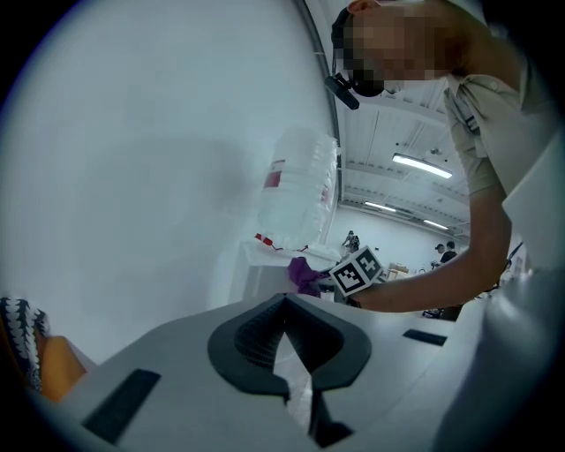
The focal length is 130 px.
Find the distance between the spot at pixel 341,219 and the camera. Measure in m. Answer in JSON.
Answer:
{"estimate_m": 5.24}
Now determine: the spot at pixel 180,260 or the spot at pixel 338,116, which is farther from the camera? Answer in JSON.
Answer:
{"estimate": "spot at pixel 338,116"}
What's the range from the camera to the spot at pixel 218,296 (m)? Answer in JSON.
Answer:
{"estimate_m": 0.60}
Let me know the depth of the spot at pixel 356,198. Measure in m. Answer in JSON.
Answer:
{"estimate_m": 4.69}
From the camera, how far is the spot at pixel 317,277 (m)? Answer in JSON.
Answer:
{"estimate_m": 0.35}
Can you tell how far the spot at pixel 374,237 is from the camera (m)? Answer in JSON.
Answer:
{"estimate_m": 4.64}
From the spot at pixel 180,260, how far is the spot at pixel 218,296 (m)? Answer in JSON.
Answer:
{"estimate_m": 0.31}
